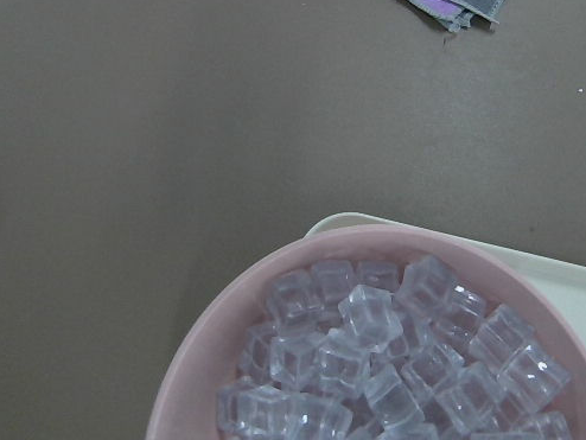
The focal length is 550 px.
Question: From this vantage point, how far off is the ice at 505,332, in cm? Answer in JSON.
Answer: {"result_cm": 26.8}

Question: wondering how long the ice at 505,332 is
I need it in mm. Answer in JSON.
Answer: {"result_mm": 30}

